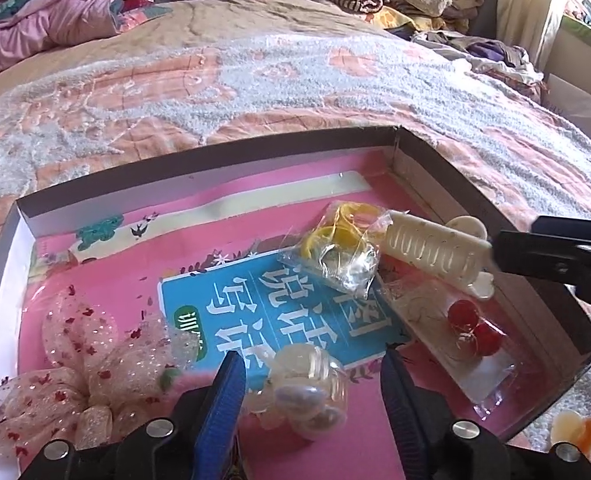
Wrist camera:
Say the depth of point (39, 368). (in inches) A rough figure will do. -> Roughly 6 in from the viewpoint.
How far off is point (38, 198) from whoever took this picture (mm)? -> 200 mm, roughly.
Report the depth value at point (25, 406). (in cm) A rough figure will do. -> 10 cm.
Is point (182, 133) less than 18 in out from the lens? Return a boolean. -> True
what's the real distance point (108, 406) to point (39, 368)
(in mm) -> approx 73 mm
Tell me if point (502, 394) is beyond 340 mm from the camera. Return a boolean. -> False
